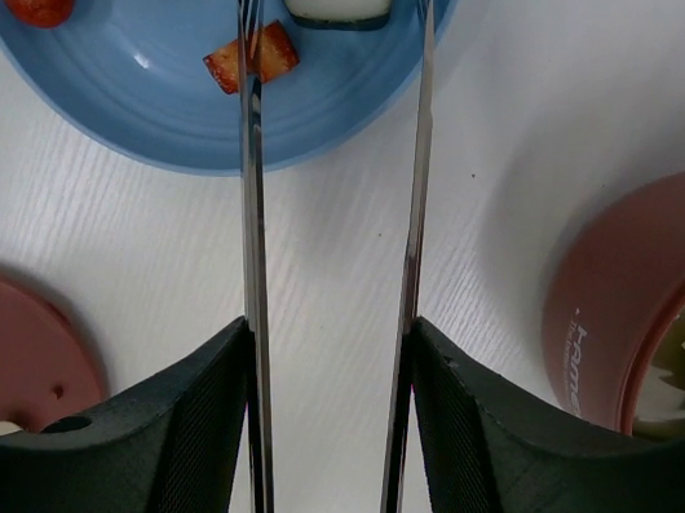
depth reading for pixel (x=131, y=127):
9 in
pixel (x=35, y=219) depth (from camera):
10 in
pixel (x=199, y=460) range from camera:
3 in
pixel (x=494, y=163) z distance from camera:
9 in
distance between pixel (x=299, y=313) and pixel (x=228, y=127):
4 in
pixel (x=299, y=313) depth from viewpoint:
10 in
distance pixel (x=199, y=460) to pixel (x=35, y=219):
8 in
